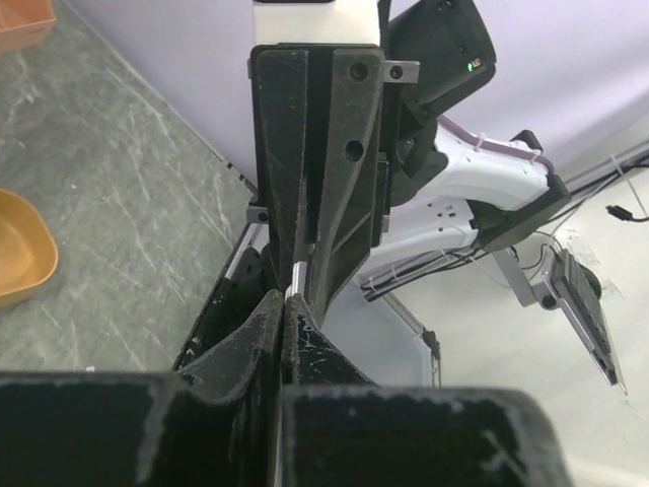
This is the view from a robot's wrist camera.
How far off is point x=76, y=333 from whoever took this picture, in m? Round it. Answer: 0.42 m
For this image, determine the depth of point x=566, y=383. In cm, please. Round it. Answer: 118 cm
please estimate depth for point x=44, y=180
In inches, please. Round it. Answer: 18 in
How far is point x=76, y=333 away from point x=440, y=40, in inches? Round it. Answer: 16 in
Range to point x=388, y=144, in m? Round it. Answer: 0.23 m
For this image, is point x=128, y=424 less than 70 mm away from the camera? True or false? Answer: true
